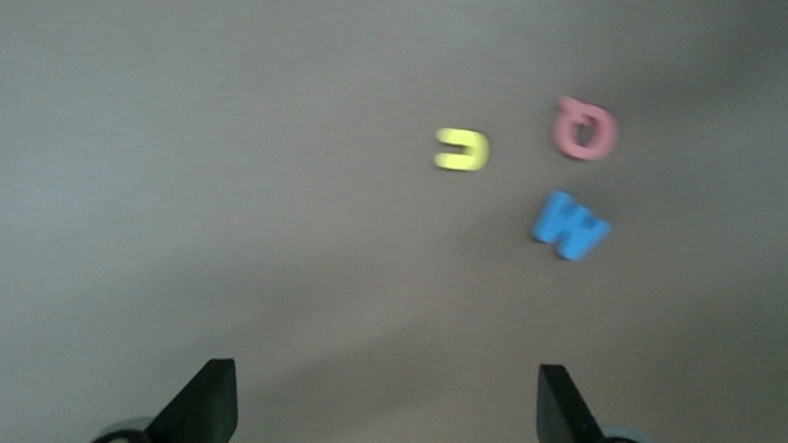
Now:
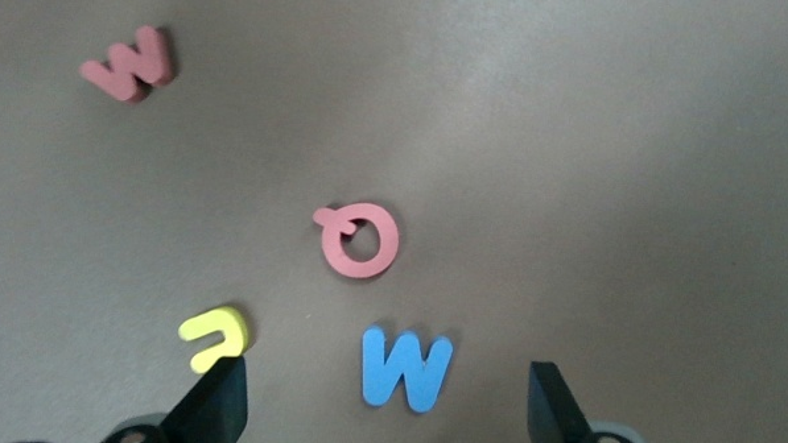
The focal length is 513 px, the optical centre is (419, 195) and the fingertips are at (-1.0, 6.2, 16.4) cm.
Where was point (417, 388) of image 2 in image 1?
[573, 243]
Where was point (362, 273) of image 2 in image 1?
[572, 153]
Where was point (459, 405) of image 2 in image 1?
[596, 266]
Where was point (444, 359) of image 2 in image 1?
[601, 235]
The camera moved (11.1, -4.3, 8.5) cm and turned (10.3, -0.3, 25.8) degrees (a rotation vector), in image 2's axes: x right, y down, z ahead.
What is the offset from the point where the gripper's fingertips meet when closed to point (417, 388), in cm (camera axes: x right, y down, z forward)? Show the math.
Same point in image 1: (573, 243)
Lens distortion: small
With the camera's turn undone = (573, 243) rotated by (-10.3, 0.3, -25.8) degrees = (605, 260)
Shift in x = 605 - 417 = 188 px
Pixels from centre = 605 - 419 = 186 px
Depth = (focal length * move right - pixels from centre * move ahead) / shift = (513 * 11.1 - 186 * 8.5) / 188 = (5694.3 - 1581) / 188 = 4113.3 / 188 = 21.9 cm
Right of the camera = (x - centre x) * depth / focal length = (417 - 419) * 21.9 / 513 = -0.1 cm
Down from the camera = (y - centre y) * depth / focal length = (388 - 195) * 21.9 / 513 = 8.2 cm
Offset = (right, down, depth) - fingertips = (-0.1, 8.2, 21.9) - (-1.0, 6.2, 16.4) = (0.9, 2.0, 5.5) cm
Would the fingertips close on that exact spot? no
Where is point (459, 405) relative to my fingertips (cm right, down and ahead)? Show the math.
Same point in image 1: (596, 266)
Lens distortion: small
With the camera's turn undone = (596, 266) rotated by (-10.3, 0.3, -25.8) degrees = (638, 271)
Shift in x = 638 - 459 = 179 px
Pixels from centre = 638 - 419 = 219 px
Depth = (focal length * move right - pixels from centre * move ahead) / shift = (513 * 11.1 - 219 * 8.5) / 179 = (5694.3 - 1861.5) / 179 = 3832.8 / 179 = 21.4 cm
Right of the camera = (x - centre x) * depth / focal length = (459 - 419) * 21.4 / 513 = 1.7 cm
Down from the camera = (y - centre y) * depth / focal length = (405 - 195) * 21.4 / 513 = 8.8 cm
Offset = (right, down, depth) - fingertips = (1.7, 8.8, 21.4) - (-1.0, 6.2, 16.4) = (2.7, 2.6, 5.0) cm
Would the fingertips close on that exact spot? no
